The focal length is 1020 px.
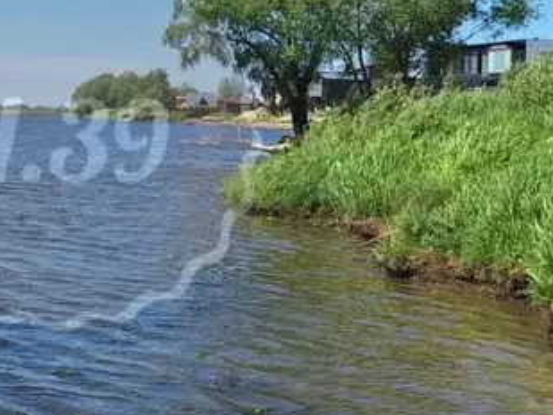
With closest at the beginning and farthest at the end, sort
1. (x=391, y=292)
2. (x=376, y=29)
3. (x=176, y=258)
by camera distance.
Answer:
(x=391, y=292) < (x=176, y=258) < (x=376, y=29)

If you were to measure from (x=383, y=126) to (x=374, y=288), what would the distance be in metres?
15.4

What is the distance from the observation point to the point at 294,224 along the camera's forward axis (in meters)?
27.3

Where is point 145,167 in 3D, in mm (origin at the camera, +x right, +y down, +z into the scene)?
(-6961, -2130, 53999)

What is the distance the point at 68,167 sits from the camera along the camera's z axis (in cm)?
5383

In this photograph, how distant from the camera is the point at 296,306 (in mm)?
16050

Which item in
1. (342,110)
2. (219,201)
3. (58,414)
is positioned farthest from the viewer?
(342,110)

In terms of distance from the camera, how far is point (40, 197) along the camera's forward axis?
34741mm

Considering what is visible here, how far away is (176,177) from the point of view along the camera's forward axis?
45537 millimetres

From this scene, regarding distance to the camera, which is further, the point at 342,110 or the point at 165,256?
the point at 342,110

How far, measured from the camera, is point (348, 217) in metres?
26.1

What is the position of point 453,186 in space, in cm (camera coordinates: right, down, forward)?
(356, -47, 2224)

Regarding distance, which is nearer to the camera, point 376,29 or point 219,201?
point 219,201

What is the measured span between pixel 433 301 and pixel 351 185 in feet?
32.6

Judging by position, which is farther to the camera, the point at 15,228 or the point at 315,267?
the point at 15,228

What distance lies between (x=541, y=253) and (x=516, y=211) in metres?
2.94

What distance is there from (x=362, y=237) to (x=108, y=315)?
10.6m

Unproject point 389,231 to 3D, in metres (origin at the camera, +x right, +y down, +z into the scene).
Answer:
(2.21, 0.46, 21.76)

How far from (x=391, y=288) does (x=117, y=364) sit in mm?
6886

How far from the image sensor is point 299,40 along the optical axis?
62.8 meters

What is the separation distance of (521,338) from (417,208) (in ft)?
22.8

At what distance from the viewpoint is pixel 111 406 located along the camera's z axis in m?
10.4

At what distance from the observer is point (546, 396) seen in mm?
11599
